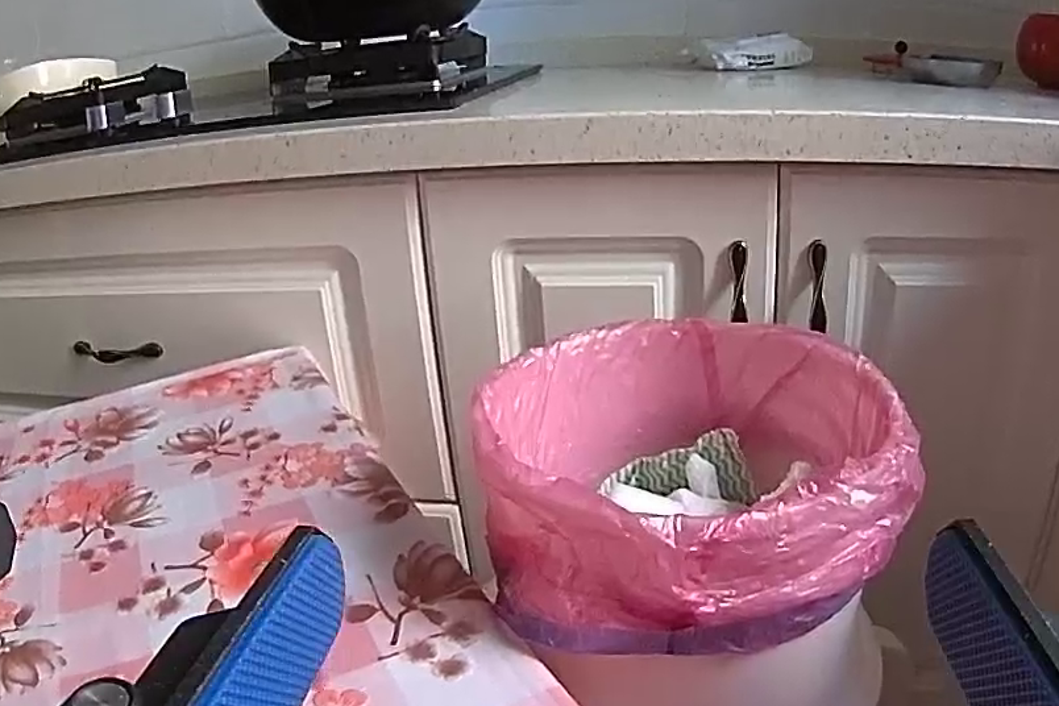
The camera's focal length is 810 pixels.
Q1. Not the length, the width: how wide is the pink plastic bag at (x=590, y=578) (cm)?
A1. 21 centimetres

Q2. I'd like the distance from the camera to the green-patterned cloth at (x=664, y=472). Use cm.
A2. 53 centimetres

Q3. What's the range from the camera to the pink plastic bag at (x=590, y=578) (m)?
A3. 0.36 metres

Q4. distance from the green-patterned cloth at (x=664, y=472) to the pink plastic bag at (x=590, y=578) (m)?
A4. 0.18 metres

